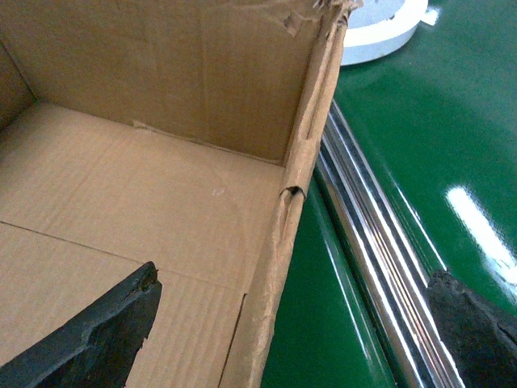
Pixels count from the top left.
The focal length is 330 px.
Input: How far left or right of the fingertips is the box at [166, 120]? Reply in plain English.
Output: Maybe 0.117 meters to the left.
Input: What is the depth gap between the gripper fingertips and the box at [166, 120], along the approach direction only? Reply in plain English.
Output: About 0.261 meters.
